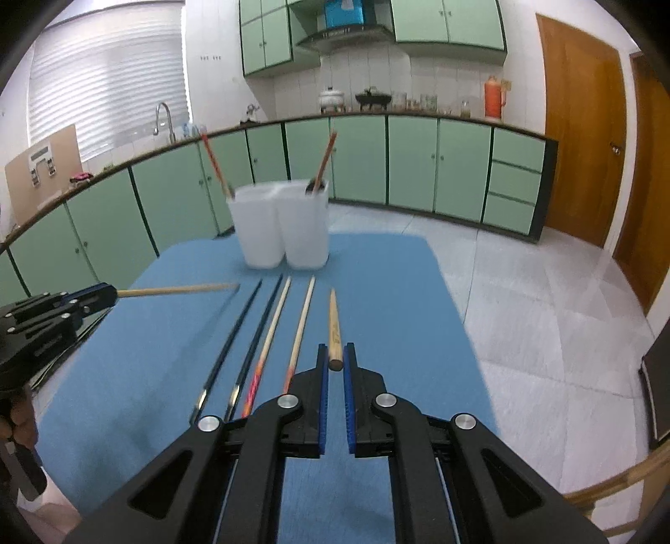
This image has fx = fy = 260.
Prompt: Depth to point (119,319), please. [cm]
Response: ~32.9 centimetres

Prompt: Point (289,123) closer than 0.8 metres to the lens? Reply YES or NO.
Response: NO

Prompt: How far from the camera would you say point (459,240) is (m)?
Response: ~1.507 metres

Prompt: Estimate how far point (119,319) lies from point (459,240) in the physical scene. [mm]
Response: ~1704 millimetres

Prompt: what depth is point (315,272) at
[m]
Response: ~0.400 metres

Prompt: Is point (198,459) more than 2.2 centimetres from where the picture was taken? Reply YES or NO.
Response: YES

